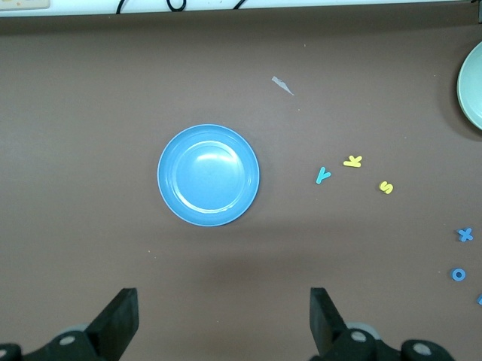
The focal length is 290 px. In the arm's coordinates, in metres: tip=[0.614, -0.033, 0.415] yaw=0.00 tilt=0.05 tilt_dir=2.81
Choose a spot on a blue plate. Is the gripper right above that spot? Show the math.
Blue plate: pixel (208, 169)
Going straight down, the gripper lands at: (249, 201)
Gap right in the picture ≈ -0.081 m
Gap up in the picture ≈ 0.062 m
Picture right, in the arm's axes = (cos(yaw), sin(yaw)) = (cos(0.00), sin(0.00)) = (1.000, 0.000)
Picture up, in the arm's axes = (-sin(yaw), cos(yaw)) = (0.000, 1.000)
Move = gap right · picture right + gap up · picture up = -0.081 · (1.000, 0.000) + 0.062 · (0.000, 1.000) = (-0.081, 0.062) m
Target = tip + move = (0.614, -0.033) + (-0.081, 0.062) = (0.533, 0.029) m
Distance to move = √((-0.081)² + 0.062²) = 0.102 m
Lined up (within 0.02 m)? 0.102 ≥ 0.02, so no
